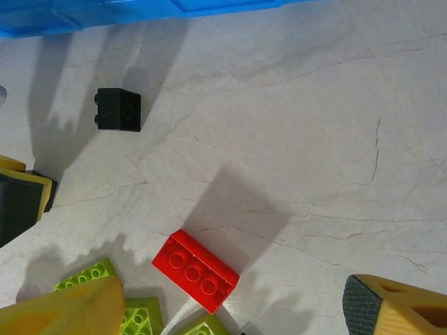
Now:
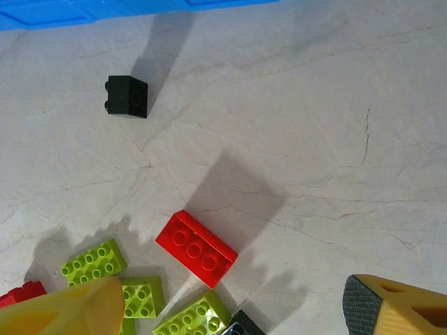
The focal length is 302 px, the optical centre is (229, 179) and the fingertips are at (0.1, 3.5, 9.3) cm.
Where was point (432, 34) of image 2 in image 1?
out of view
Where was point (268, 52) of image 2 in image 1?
[269, 61]
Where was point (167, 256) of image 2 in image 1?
[164, 278]
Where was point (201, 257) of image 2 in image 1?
[200, 280]
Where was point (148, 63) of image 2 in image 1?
[141, 72]
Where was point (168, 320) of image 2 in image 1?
out of view
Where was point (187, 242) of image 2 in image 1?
[185, 265]
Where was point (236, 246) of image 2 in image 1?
[237, 267]
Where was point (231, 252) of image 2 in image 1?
[232, 274]
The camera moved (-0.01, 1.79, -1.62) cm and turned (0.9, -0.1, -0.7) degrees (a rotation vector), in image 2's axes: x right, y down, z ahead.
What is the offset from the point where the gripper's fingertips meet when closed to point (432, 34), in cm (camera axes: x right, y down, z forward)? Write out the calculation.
Match in image 1: out of view, so can't triangulate
Depth ~ 21.6 cm
Right of the camera ~ 14.8 cm
Down from the camera ~ -10.5 cm
Offset = (right, down, depth) - fingertips = (14.8, -10.5, 21.6) - (0.1, 3.5, 9.3) = (14.7, -14.0, 12.3) cm
Between the fingers? no
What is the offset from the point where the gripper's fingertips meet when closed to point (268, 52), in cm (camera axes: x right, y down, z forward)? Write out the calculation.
Match in image 1: (269, 61)
Lens distortion: small
With the camera's turn undone = (269, 61) rotated by (-0.9, 0.1, 0.7) degrees = (271, 67)
Disparity in y = 67 - 52 = 15 px
Pixels from centre = 67 - 179 = -112 px
Depth = (focal length * move down - pixels from centre * move ahead) / disparity = (302 * 1.79 - (-112) * (-1.62)) / 15 = (540.58 - 181.44) / 15 = 359.14 / 15 = 23.9 cm
Right of the camera = (x - centre x) * depth / focal length = (268 - 229) * 23.9 / 302 = 3.1 cm
Down from the camera = (y - centre y) * depth / focal length = (52 - 179) * 23.9 / 302 = -10.1 cm
Offset = (right, down, depth) - fingertips = (3.1, -10.1, 23.9) - (0.1, 3.5, 9.3) = (3.0, -13.6, 14.6) cm
Between the fingers? no
